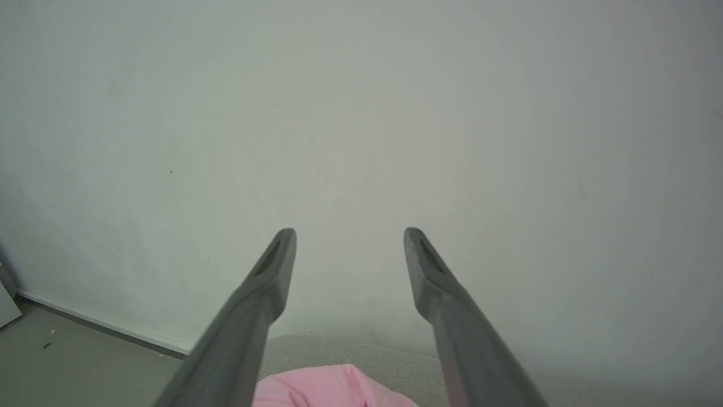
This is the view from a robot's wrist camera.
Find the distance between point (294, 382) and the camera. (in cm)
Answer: Around 30 centimetres.
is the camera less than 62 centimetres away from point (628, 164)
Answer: Yes.
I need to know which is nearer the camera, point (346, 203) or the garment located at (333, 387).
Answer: The garment located at (333, 387).
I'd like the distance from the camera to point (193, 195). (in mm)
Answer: Around 559 millimetres.
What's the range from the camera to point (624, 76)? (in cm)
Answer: Around 27 centimetres.
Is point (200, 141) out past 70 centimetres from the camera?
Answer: No.
